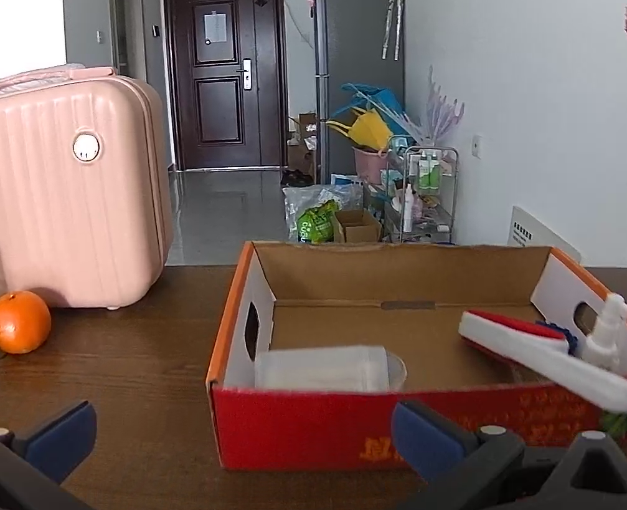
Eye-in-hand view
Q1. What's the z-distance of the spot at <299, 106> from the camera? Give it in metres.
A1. 4.500 metres

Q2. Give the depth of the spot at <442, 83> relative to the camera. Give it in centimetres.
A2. 212.7 centimetres

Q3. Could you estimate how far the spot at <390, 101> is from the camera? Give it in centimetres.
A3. 244.6 centimetres

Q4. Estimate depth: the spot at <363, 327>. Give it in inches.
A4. 17.2 inches

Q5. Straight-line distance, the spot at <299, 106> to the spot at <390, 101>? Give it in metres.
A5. 2.220 metres

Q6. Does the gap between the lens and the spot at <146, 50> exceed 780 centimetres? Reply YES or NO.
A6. NO

